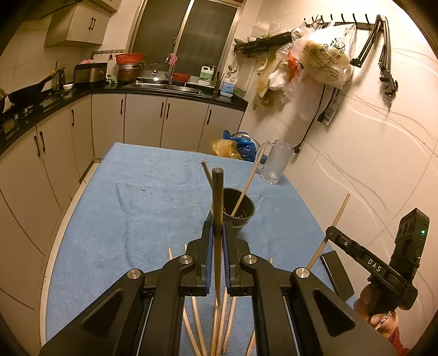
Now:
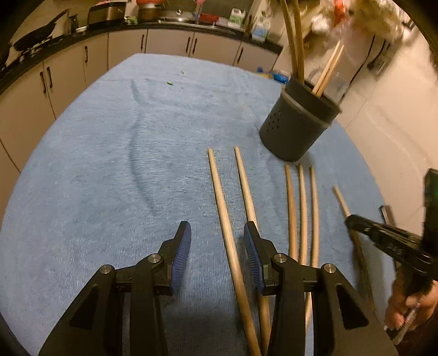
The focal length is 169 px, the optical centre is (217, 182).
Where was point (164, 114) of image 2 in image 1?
[141, 222]
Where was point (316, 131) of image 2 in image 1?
[234, 230]
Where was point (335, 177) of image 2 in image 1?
[266, 247]
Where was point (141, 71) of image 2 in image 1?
[121, 171]
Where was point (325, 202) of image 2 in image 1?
hidden
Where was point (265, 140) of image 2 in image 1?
hidden
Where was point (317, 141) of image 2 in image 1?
[255, 219]
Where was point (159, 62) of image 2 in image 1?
[134, 158]
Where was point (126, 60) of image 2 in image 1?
[108, 154]
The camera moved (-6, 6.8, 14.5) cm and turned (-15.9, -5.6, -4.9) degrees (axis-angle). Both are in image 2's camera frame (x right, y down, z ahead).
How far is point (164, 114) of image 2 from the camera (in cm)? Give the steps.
In image 1: (141, 222)
Lens distortion: too large to triangulate
Depth ~ 20.3 cm
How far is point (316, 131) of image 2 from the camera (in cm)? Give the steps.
In image 1: (234, 230)
Lens distortion: too large to triangulate
Depth ~ 17.2 cm
